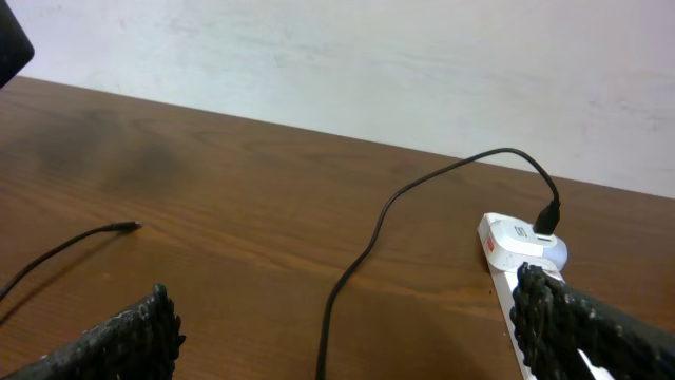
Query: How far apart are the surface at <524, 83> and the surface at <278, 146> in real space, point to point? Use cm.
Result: 39.2 cm.
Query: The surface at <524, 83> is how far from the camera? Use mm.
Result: 516 mm.
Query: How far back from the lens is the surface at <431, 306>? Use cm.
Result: 31.3 cm.
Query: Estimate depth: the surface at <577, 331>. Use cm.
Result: 7.1 cm.
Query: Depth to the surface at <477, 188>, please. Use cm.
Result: 51.6 cm.
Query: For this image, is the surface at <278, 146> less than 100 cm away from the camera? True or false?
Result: True.
